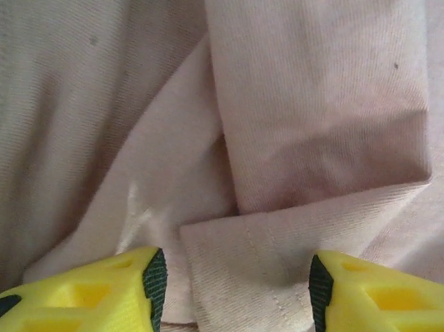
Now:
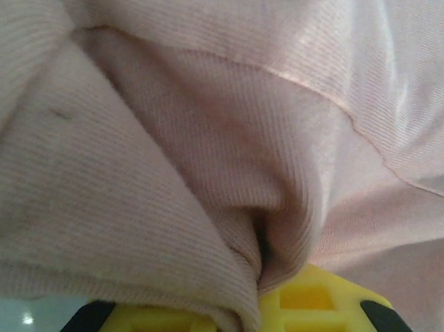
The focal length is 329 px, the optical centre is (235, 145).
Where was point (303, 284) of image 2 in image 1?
moved
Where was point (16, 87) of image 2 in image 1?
out of view
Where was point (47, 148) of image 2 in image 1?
out of view
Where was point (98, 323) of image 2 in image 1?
on the gripper
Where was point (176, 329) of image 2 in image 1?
on the gripper
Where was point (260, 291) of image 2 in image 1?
on the gripper
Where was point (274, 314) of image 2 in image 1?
on the gripper
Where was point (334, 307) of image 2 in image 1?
on the gripper
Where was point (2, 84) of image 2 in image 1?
out of view
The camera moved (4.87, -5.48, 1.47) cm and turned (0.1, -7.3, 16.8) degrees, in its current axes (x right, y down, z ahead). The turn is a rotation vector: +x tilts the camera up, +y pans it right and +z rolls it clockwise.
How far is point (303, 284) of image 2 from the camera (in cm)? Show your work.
In image 1: it moved, so can't triangulate
Estimated depth ≈ 7.1 cm
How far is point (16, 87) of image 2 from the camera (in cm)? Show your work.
In image 1: out of view, so can't triangulate
Estimated depth ≈ 5.0 cm
